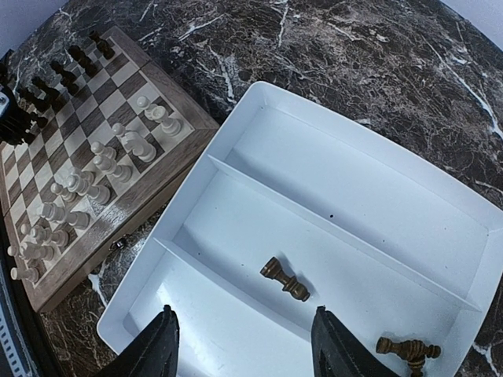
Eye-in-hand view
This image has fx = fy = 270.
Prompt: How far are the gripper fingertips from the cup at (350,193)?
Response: I don't see the cup anywhere in the frame.

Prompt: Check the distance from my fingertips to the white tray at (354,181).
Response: 16.6 cm

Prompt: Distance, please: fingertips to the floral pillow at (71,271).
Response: The camera can't see the floral pillow from here.

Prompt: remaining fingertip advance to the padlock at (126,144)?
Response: I'd need a view that shows the padlock, and this one doesn't.

